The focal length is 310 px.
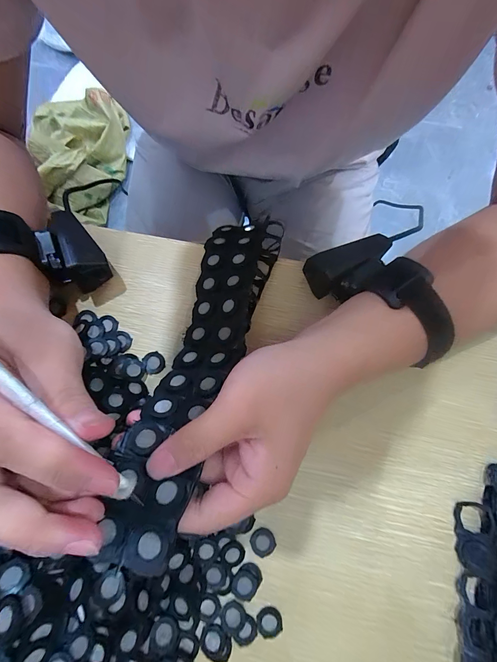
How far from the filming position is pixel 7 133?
0.885 ft

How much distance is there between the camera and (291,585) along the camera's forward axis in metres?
0.227

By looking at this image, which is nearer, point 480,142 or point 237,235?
point 237,235

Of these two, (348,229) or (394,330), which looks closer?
(394,330)

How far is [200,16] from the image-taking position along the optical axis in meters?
0.203

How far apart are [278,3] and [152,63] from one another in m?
0.098

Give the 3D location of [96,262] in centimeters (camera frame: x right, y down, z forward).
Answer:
(-12.0, -5.4, 24.0)

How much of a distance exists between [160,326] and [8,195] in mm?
176

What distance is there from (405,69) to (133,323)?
276 millimetres

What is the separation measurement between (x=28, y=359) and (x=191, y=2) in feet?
0.789

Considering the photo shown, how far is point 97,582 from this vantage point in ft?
0.634

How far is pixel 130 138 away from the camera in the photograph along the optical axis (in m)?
1.083

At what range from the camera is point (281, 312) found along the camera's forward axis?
0.899ft

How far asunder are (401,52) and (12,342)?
0.291m

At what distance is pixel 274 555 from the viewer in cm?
23.0

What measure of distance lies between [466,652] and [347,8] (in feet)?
1.415

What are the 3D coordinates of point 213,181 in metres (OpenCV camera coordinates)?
(-0.053, -0.225, 0.462)

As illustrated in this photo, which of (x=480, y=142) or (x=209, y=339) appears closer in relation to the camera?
(x=209, y=339)

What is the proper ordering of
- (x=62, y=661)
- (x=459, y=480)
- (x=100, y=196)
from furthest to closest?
(x=100, y=196)
(x=459, y=480)
(x=62, y=661)

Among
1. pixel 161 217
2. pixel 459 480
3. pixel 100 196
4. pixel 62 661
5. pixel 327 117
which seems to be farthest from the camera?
pixel 100 196

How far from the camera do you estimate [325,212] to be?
0.460m

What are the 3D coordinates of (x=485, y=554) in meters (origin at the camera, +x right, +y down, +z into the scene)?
(0.173, 0.163, 0.223)

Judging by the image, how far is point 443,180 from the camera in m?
1.174
